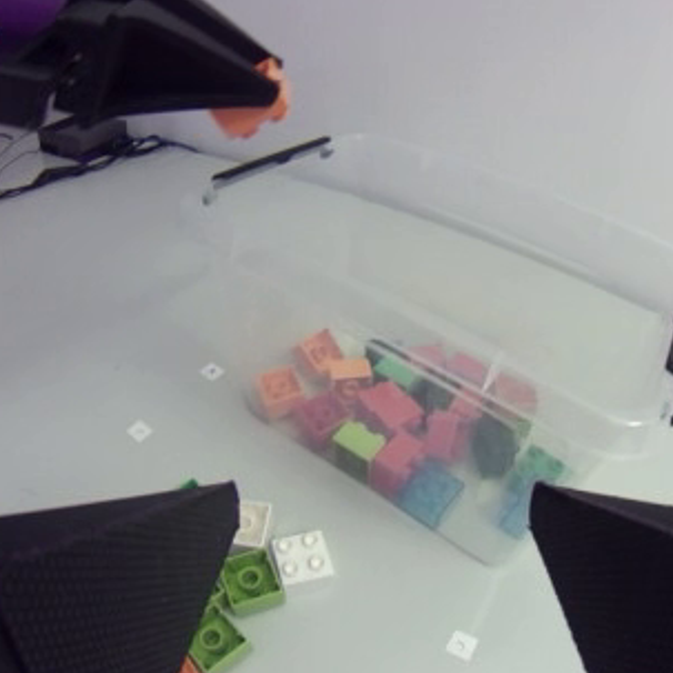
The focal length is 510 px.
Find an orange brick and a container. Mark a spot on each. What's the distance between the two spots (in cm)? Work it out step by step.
Orange brick: at (280, 389), depth ≈ 33.0 cm
Container: at (463, 338), depth ≈ 19.3 cm
Gap in the image plane ≈ 10.4 cm
Depth gap = 33.0 − 19.3 = 13.7 cm
Distance = √(gap in the image plane² + depth gap²) = √(10.4² + 13.7²) = 17.2 cm
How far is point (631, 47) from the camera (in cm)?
41.1
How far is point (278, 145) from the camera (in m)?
0.729
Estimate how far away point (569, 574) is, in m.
0.085
